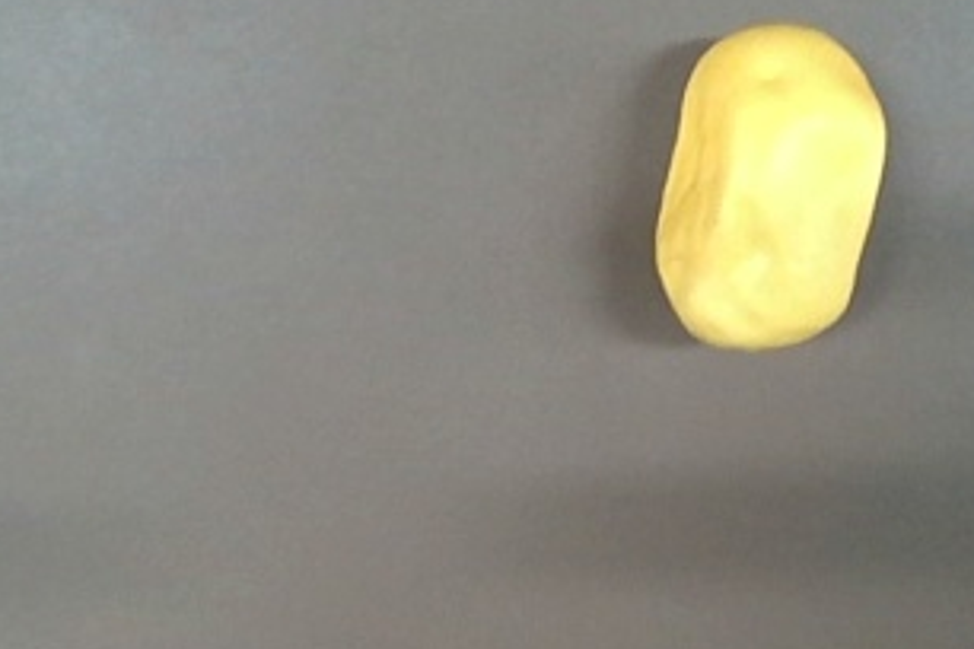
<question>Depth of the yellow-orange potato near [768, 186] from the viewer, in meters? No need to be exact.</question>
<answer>0.34 meters</answer>
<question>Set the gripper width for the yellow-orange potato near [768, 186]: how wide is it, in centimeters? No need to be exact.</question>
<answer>6 centimeters</answer>
